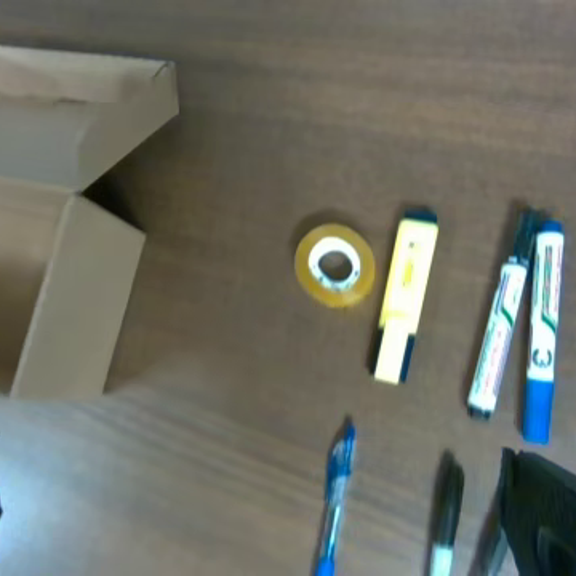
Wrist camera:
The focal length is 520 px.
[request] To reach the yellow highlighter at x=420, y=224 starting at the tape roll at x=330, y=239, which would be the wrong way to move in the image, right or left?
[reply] left
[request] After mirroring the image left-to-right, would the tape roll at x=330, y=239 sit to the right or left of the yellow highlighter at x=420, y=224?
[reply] right
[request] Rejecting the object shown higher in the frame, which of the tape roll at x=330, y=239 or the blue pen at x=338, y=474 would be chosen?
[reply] the blue pen
